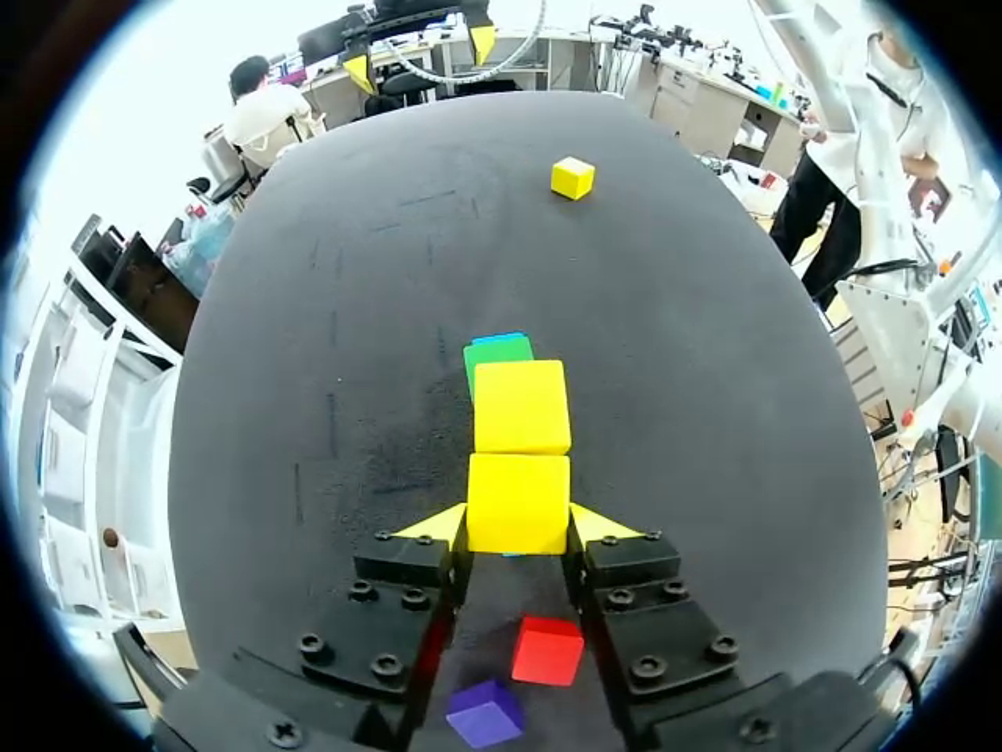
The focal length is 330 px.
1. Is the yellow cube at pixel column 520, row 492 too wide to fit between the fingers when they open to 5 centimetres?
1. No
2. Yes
1. No
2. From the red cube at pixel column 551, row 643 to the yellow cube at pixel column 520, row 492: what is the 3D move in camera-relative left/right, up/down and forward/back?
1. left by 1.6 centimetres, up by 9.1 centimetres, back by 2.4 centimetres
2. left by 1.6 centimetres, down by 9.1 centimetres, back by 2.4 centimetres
1. left by 1.6 centimetres, up by 9.1 centimetres, back by 2.4 centimetres
